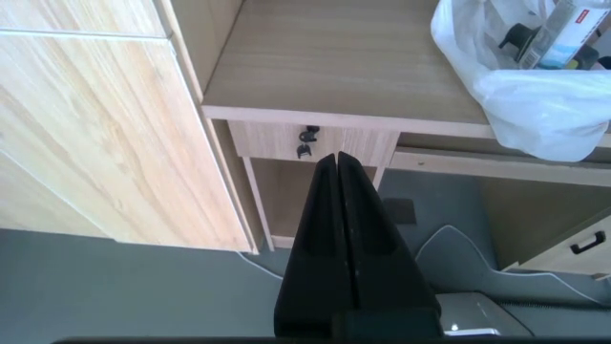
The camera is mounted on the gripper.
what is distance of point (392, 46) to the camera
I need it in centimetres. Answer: 58.4
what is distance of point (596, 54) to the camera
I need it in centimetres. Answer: 45.4
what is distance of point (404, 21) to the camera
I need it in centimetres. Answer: 63.4
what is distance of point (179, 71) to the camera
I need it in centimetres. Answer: 44.2
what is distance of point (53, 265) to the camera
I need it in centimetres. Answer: 110.2
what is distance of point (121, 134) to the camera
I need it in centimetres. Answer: 57.3
